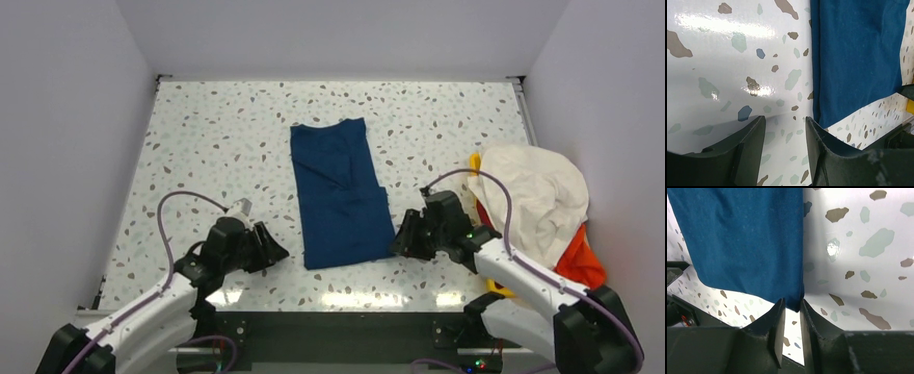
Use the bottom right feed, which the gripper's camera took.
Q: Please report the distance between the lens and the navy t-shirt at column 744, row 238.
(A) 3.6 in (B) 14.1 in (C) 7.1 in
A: (C)
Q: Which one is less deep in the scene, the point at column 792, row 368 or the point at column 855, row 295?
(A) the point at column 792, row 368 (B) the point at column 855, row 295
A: (B)
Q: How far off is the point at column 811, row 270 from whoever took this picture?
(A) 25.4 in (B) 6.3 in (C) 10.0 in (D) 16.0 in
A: (B)
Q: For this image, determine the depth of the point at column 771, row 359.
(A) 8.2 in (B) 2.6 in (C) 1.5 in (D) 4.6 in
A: (B)
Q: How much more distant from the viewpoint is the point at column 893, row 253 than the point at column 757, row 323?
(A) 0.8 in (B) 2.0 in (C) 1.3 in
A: (C)
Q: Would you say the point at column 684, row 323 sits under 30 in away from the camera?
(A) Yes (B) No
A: (A)
